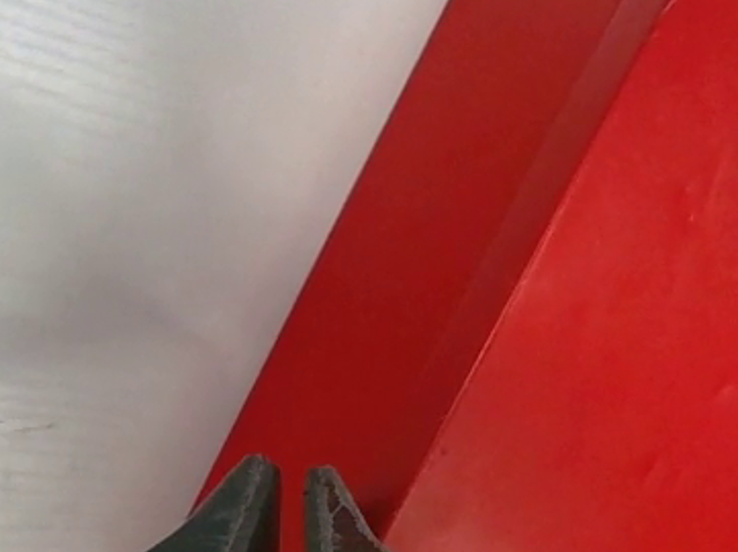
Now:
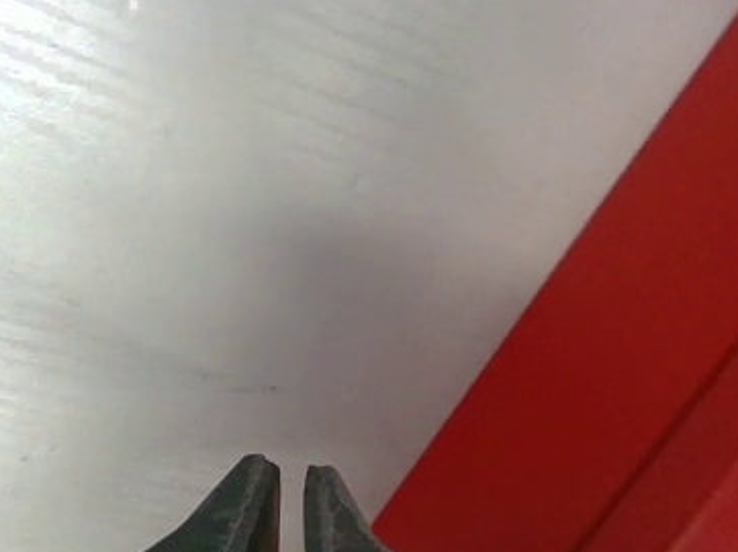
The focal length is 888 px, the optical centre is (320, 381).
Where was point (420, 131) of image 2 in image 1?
[163, 186]
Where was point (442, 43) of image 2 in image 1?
[175, 108]
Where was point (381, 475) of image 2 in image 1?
[162, 488]
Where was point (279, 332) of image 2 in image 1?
[53, 375]
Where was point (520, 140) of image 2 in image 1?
[252, 186]
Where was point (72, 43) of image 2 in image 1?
out of view
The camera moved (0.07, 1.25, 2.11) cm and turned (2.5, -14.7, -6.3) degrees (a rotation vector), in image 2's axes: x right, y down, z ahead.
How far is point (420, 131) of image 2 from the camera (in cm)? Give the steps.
Same point in image 1: (163, 186)
Lens distortion: small
Corrected for the turn = (163, 186) rotated by (-2.5, 14.7, 6.3) degrees = (412, 225)
Parallax in y = 225 − 131 = 94 px
Pixels from centre = 225 − 381 = -156 px
Depth = (focal length × move down − pixels from centre × move ahead) ÷ parallax = (888 × 1.25 − (-156) × 2.11) ÷ 94 = (1110 − (-329.16)) ÷ 94 = 1439.16 ÷ 94 = 15.3 cm
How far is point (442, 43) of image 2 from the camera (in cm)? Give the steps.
Same point in image 1: (175, 108)
Lens distortion: small
Corrected for the turn = (175, 108) rotated by (-2.5, 14.7, 6.3) degrees = (433, 150)
Parallax in y = 150 − 43 = 107 px
Pixels from centre = 150 − 381 = -231 px
Depth = (focal length × move down − pixels from centre × move ahead) ÷ parallax = (888 × 1.25 − (-231) × 2.11) ÷ 107 = (1110 − (-487.41)) ÷ 107 = 1597.41 ÷ 107 = 14.9 cm
